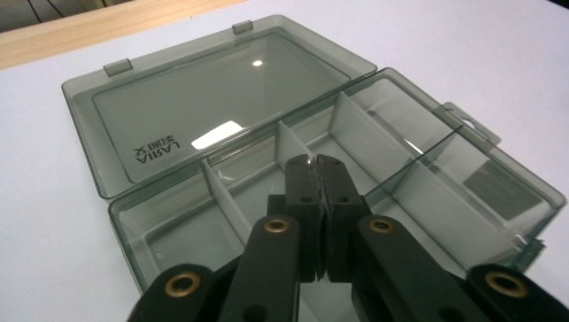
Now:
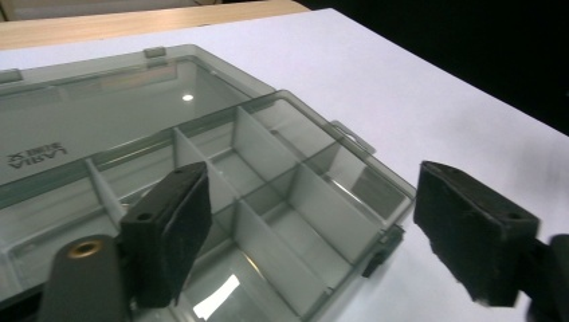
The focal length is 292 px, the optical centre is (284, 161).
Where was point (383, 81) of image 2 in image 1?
[498, 39]
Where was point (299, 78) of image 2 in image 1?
[395, 44]
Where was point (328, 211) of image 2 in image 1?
[443, 213]
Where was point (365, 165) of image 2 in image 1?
[488, 159]
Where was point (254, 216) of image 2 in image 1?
hidden
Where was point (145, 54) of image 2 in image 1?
[233, 30]
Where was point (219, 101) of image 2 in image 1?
[311, 79]
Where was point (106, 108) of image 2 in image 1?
[204, 93]
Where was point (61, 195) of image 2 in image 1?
[177, 186]
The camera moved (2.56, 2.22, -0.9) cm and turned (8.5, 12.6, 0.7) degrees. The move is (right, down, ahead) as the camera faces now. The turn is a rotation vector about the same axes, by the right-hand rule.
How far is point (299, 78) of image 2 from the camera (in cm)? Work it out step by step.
In image 1: (395, 44)
Lens distortion: small
Without the rotation = (395, 44) rotated by (-8.5, -12.6, -0.7) degrees = (322, 96)
Disparity in x = 322 - 299 = 23 px
Pixels from centre = 322 - 284 = 38 px
Depth = (focal length × move right - pixels from centre × move ahead) / disparity = (292 × 2.56 - 38 × (-0.9)) / 23 = (747.52 - (-34.2)) / 23 = 781.72 / 23 = 34.0 cm
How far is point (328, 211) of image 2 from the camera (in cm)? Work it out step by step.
In image 1: (443, 213)
Lens distortion: small
Without the rotation = (443, 213) rotated by (-8.5, -12.6, -0.7) degrees = (372, 251)
Disparity in x = 372 - 328 = 44 px
Pixels from centre = 372 - 284 = 88 px
Depth = (focal length × move right - pixels from centre × move ahead) / disparity = (292 × 2.56 - 88 × (-0.9)) / 44 = (747.52 - (-79.2)) / 44 = 826.72 / 44 = 18.8 cm
